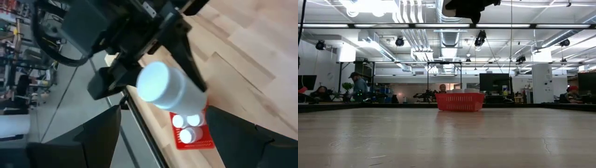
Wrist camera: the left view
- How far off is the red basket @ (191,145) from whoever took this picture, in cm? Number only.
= 41.4
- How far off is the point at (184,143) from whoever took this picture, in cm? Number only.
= 42.4
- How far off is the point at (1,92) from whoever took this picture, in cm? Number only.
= 355.2
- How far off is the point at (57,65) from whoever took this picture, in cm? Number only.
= 402.9
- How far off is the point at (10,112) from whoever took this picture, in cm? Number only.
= 403.5
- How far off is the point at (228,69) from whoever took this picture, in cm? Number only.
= 41.1
